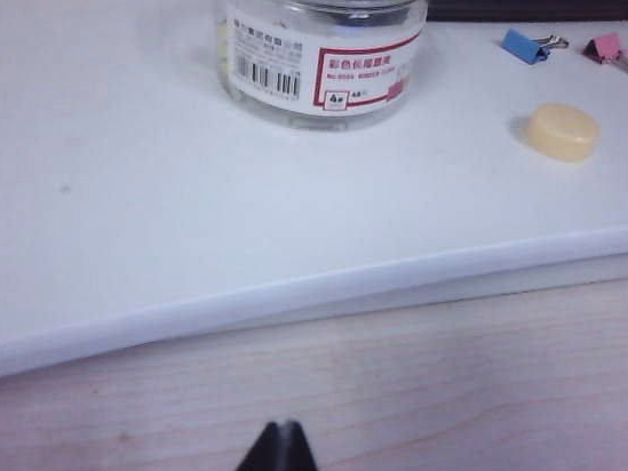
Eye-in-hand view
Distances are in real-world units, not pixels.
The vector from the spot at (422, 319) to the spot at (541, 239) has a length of 6.7 centimeters.
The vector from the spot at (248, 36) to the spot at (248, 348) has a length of 13.3 centimeters.
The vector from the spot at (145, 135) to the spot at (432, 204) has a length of 12.7 centimeters.
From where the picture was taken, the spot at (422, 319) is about 24.5 centimeters away.
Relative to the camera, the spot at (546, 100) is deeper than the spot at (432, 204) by 6.7 centimeters.
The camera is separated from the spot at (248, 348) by 22.7 centimeters.
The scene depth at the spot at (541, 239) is 20.8 centimeters.
